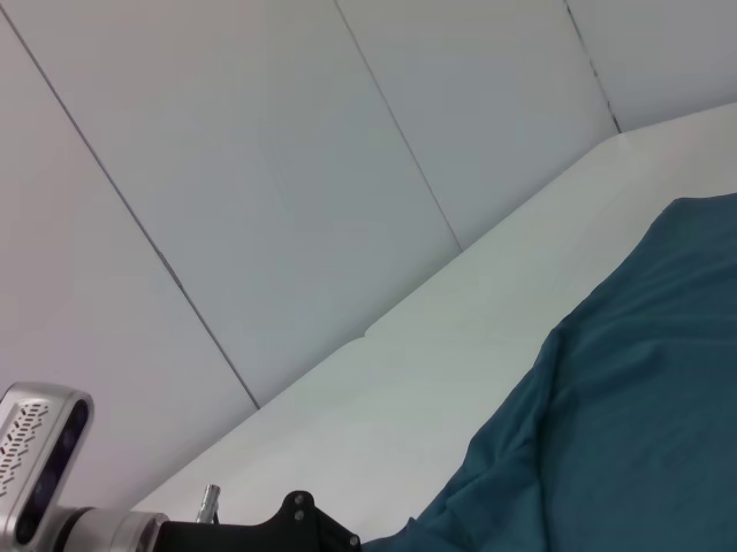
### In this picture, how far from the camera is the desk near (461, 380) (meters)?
0.656 meters.

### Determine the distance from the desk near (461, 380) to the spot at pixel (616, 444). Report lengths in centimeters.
22.5 centimeters.

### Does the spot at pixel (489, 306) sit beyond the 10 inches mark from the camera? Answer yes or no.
Yes.

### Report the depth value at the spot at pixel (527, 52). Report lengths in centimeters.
109.7 centimeters.

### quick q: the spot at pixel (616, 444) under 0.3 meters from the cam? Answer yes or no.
No.

